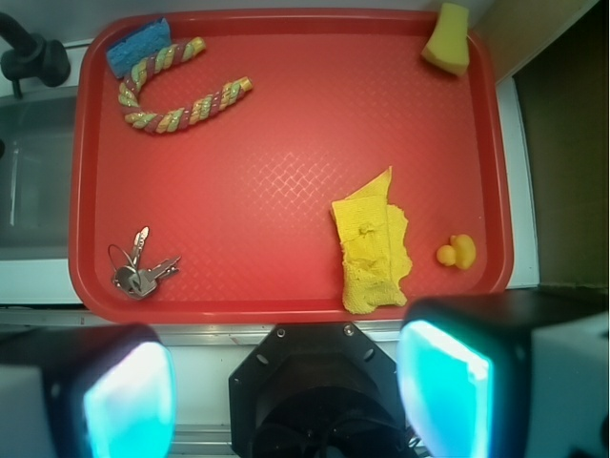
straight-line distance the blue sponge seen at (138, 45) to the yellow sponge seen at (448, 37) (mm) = 303
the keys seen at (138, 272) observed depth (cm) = 28.4
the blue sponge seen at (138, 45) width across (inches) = 1.0
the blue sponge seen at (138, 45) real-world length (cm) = 7.1
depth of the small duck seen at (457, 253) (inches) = 11.3
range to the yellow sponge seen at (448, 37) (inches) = 11.5
